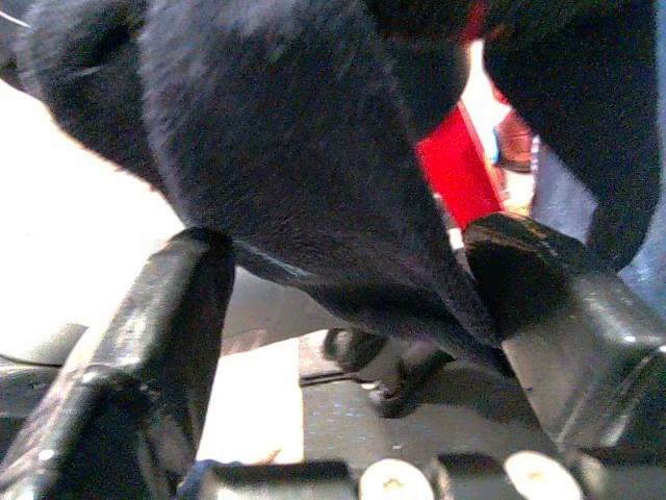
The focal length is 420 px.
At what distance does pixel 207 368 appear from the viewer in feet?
0.245

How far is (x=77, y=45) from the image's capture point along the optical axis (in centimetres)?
7.0

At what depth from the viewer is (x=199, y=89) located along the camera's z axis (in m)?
0.063

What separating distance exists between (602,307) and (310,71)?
5.5 centimetres

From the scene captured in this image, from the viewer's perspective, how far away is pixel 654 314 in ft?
0.199

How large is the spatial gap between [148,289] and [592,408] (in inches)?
2.80

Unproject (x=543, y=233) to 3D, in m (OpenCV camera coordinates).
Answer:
(0.039, -0.002, 0.077)

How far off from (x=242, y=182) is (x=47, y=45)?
0.039m

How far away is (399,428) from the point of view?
0.694 meters

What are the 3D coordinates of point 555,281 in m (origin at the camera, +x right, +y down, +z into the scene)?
(0.037, 0.006, 0.069)

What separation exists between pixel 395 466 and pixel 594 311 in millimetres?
37

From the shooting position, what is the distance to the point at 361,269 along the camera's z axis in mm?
103

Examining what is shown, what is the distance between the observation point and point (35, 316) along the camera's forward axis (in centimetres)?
18.9

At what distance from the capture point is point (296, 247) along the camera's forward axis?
91mm

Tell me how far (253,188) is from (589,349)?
0.060 m

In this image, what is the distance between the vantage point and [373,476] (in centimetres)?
6.0

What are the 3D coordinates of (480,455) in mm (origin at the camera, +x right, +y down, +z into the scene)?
(21, 30, 60)

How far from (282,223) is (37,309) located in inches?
6.55
